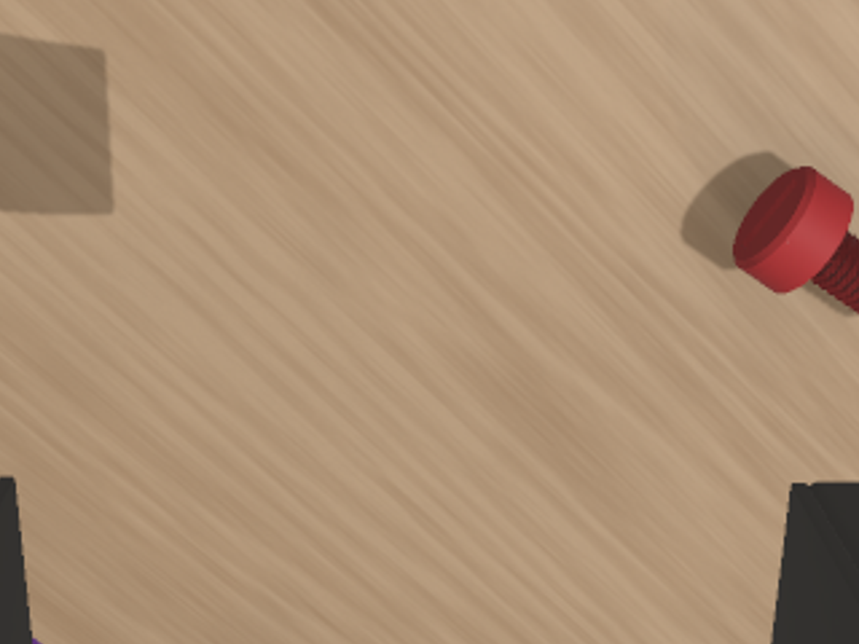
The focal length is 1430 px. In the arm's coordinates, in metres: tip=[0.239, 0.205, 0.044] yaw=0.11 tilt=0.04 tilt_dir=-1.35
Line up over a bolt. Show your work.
Bolt: at (822, 250)
Spot straight below the gripper: (403, 151)
Error right in the picture ≈ 0.063 m
Error up in the picture ≈ -0.010 m
Picture right, in the arm's axes = (cos(yaw), sin(yaw)) = (cos(0.11), sin(0.11)) = (0.994, 0.110)
Picture up, in the arm's axes = (-sin(yaw), cos(yaw)) = (-0.110, 0.994)
Move = error right × picture right + error up × picture up = 0.063 × (0.994, 0.110) + (-0.010) × (-0.110, 0.994) = (0.064, -0.003) m
New position = tip + move = (0.239, 0.205) + (0.064, -0.003) = (0.303, 0.202) m
Length of the move = √(0.064² + (-0.003)²) = 0.064 m
Lined up before moving (within 0.02 m)? 0.064 ≥ 0.02, so no
